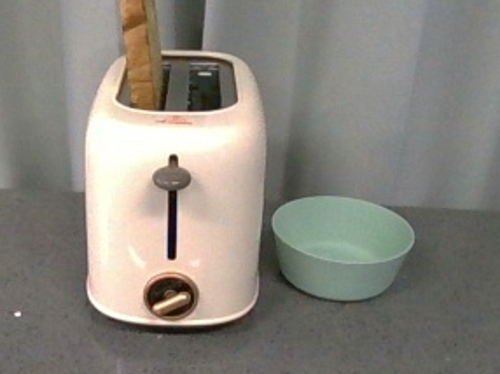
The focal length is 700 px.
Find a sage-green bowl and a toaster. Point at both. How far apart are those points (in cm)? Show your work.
Sage-green bowl: at (359, 242), depth ≈ 64.3 cm
Toaster: at (177, 170), depth ≈ 44.3 cm
Difference in the image plane ≈ 17.3 cm
Depth difference = 64.3 − 44.3 = 20.0 cm
Straight-line distance = √(difference in the image plane² + depth difference²) = √(17.3² + 20.0²) = 26.4 cm
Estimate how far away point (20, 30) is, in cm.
69.2
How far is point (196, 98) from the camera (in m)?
0.523
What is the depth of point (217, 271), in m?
0.495
